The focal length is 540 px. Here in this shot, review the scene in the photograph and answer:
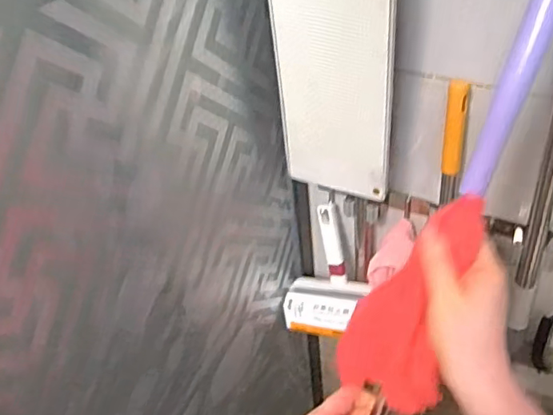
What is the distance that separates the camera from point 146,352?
0.540 meters

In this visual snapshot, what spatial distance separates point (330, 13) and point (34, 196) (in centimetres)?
27.7

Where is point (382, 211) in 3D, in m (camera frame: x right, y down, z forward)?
(0.142, 0.006, 0.709)

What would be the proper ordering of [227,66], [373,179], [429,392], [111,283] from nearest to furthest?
[429,392]
[111,283]
[227,66]
[373,179]

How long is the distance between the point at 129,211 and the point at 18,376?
137 mm

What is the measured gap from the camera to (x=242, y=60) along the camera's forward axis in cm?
54.2

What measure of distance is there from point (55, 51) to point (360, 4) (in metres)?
0.240

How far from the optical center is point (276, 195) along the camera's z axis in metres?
0.702

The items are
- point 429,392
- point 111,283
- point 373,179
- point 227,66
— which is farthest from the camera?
point 373,179

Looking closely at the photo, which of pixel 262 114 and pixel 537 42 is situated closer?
pixel 537 42

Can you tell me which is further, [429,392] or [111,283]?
[111,283]

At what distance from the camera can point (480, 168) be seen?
37.5 centimetres

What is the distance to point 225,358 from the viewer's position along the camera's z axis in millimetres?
701

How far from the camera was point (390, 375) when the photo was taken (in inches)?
16.72

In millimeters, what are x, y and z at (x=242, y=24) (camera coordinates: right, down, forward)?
(-31, -178, 524)

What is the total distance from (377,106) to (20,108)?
30.7cm

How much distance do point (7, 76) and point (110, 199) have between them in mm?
127

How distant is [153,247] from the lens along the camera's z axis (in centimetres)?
50.1

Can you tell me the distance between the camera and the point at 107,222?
0.437 m

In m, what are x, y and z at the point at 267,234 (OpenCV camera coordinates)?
(-0.009, 0.034, 0.706)

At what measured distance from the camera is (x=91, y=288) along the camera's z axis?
444mm

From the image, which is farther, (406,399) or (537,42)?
(406,399)

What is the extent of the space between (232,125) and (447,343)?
30.5 cm
